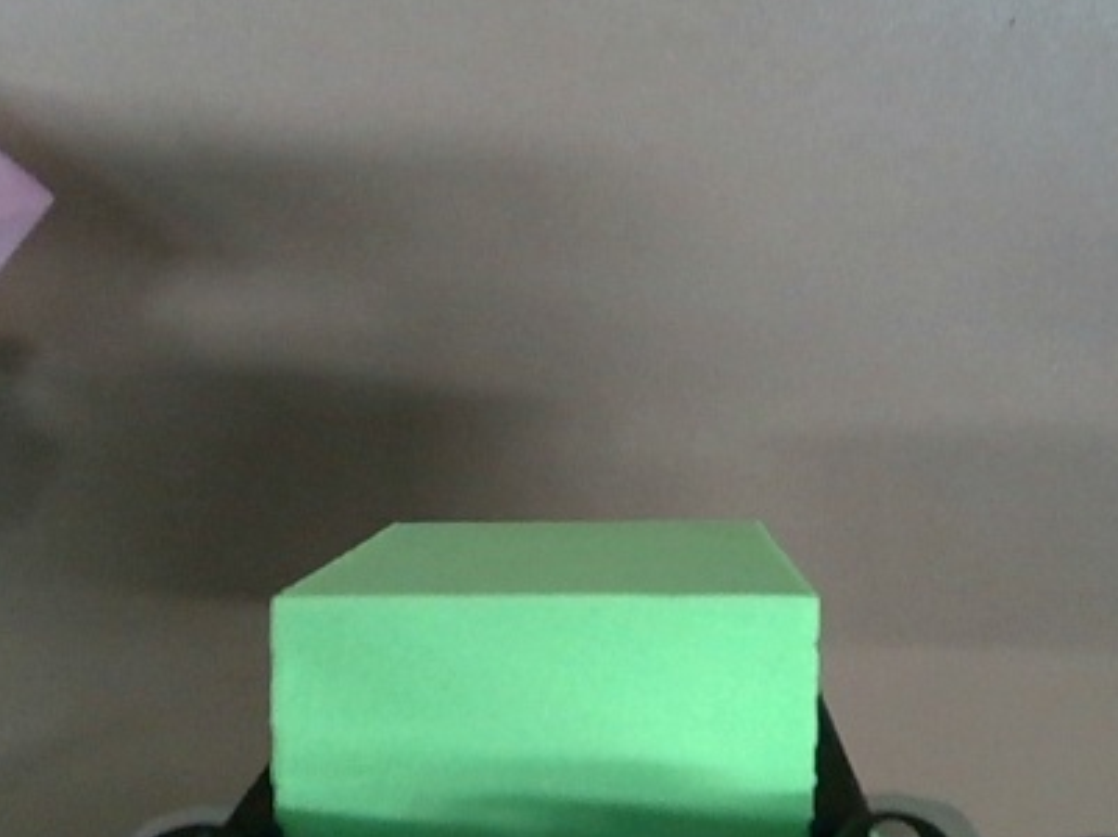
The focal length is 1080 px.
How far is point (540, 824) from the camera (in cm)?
11.1
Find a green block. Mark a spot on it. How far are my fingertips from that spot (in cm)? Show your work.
Where the fingertips would meet: at (570, 727), depth ≈ 16.4 cm
Green block: at (543, 727), depth ≈ 11.1 cm
Forward = object depth − fingertip depth = 11.1 − 16.4 = -5.3 cm
Right of the fingertips ≈ 0.1 cm
Down from the fingertips ≈ -1.9 cm
Distance = √(forward² + right² + down²) = √((-5.3)² + 0.1² + (-1.9)²) = 5.6 cm
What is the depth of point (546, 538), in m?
0.16
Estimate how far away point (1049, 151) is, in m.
0.27
